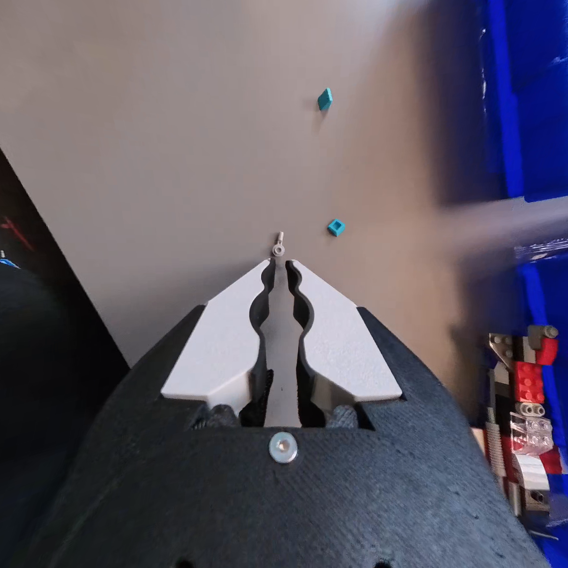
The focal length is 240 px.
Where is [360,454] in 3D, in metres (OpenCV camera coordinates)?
(0.016, 0.036, 0.050)

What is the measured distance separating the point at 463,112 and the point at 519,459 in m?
0.230

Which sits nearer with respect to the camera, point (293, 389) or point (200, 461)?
point (200, 461)

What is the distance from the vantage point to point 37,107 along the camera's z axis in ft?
0.458

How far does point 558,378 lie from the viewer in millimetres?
150

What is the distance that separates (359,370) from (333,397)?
1.1 cm

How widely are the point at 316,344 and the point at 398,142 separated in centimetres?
15.7

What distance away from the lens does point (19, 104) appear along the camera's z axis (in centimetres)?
13.9

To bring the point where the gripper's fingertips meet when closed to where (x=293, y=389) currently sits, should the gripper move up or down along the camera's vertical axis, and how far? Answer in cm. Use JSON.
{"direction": "down", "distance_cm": 8.8}

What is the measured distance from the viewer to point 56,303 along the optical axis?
148mm

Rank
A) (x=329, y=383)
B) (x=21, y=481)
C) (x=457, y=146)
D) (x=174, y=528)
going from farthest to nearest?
1. (x=457, y=146)
2. (x=21, y=481)
3. (x=329, y=383)
4. (x=174, y=528)

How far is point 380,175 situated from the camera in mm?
162

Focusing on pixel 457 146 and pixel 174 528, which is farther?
pixel 457 146

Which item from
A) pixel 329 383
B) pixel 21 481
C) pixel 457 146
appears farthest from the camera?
pixel 457 146

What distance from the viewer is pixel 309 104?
0.154 m

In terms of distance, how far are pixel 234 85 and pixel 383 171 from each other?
0.363 ft

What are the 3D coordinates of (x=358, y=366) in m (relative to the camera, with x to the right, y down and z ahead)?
(0.023, 0.025, 0.073)

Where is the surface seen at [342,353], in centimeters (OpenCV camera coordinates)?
(1.9, 2.2, 7.7)

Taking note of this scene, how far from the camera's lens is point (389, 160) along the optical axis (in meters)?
0.162

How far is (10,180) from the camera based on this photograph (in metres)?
0.143

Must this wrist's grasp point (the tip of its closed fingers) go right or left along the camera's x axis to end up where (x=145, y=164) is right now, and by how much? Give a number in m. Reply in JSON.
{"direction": "left", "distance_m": 0.084}

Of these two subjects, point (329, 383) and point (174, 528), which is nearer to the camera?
point (174, 528)

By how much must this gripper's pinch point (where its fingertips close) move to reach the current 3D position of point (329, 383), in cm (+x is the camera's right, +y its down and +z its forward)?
(1.4, 4.3, -8.5)

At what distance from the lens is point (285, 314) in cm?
16.2

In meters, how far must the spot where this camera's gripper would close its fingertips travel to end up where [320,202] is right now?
0.048

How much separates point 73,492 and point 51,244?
157 mm
